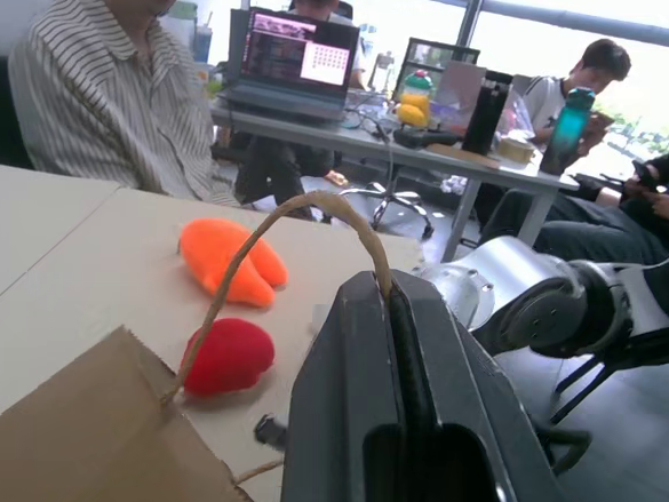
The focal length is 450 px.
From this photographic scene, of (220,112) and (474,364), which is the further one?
(220,112)

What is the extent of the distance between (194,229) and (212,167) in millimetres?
642

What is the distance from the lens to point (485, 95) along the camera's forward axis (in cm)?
114.3

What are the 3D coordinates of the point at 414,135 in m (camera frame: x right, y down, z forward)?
(0.203, -0.295, 1.152)

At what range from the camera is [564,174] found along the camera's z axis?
1.17m

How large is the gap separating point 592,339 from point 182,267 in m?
0.41

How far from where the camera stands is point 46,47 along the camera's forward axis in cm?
78.0

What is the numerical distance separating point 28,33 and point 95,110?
15.8cm

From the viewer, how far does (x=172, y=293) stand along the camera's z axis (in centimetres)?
46.4

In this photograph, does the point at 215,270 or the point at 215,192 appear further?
the point at 215,192

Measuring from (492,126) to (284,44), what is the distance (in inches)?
24.83

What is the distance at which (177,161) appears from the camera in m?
1.00

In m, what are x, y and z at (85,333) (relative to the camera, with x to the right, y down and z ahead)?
(-0.218, 0.072, 0.390)

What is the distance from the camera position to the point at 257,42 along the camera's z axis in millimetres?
1304

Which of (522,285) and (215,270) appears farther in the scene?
(215,270)

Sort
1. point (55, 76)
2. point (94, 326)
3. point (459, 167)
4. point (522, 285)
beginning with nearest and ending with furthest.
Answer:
point (522, 285) → point (94, 326) → point (55, 76) → point (459, 167)

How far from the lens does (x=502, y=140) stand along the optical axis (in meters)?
1.21

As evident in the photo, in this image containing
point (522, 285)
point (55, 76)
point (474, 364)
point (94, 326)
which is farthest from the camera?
point (55, 76)

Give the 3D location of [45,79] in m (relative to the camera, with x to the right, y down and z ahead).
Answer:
(-0.517, -0.307, 0.793)

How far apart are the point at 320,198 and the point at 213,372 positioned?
258mm

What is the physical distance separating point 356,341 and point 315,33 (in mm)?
1366

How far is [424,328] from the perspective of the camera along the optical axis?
2.77 inches

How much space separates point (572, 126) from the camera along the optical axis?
1.09 metres
